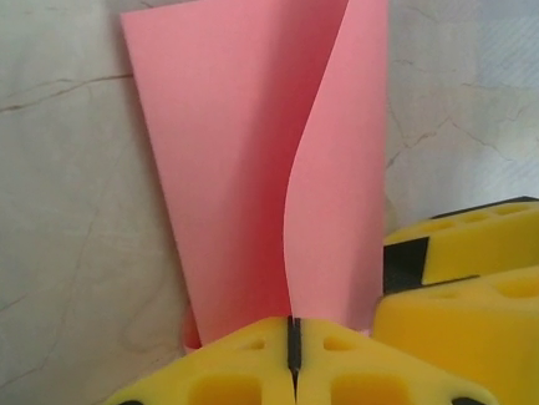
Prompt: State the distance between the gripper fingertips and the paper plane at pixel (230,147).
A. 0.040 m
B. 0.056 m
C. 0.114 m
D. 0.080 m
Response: A. 0.040 m

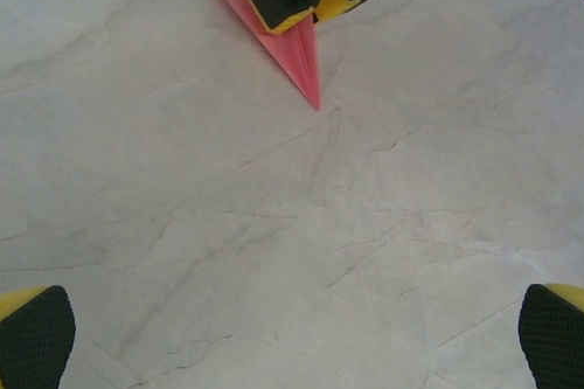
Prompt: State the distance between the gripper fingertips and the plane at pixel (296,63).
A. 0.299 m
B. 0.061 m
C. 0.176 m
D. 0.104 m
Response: A. 0.299 m

